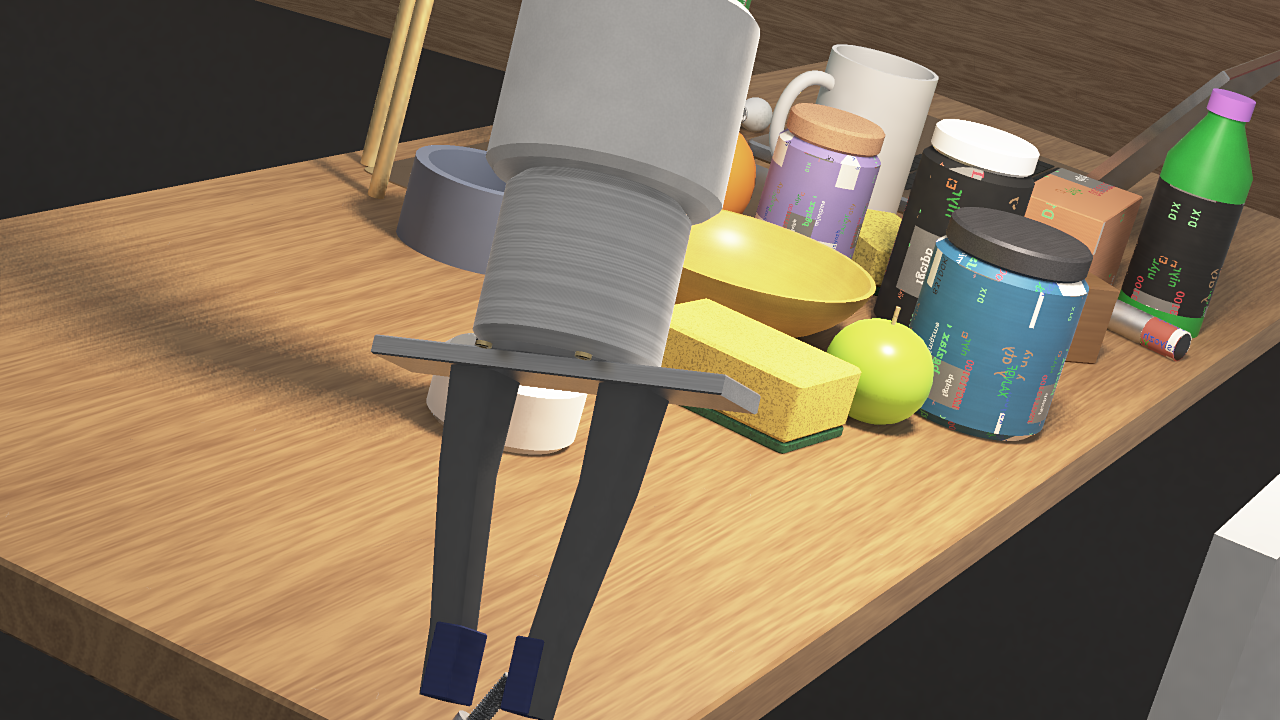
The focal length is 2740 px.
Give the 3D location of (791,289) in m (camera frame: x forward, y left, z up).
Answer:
(1.653, -0.091, 0.043)

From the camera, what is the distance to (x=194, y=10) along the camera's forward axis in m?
4.695

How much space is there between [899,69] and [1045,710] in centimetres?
105.9

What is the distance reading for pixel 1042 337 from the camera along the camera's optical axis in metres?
1.508

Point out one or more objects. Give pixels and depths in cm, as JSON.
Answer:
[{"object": "bottle", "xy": [1193, 216], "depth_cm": 183.3}, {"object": "battery", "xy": [1149, 331], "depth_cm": 179.9}]

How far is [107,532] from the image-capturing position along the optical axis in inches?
43.22

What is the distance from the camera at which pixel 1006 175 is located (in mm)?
1634

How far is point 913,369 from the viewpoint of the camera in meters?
1.472

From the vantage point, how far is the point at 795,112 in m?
1.705

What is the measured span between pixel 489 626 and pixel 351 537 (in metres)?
0.084

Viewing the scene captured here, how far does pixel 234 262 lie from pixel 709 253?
0.328 m

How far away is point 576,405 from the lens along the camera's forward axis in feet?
4.313

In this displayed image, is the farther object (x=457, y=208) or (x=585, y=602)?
(x=457, y=208)

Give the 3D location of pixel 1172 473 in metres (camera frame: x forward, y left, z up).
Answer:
(3.700, -0.719, -0.153)

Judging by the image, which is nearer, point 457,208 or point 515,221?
point 515,221

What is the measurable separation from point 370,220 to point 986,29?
3.337 m

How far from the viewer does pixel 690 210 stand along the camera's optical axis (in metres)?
0.811

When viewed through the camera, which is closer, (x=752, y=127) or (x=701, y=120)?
(x=701, y=120)
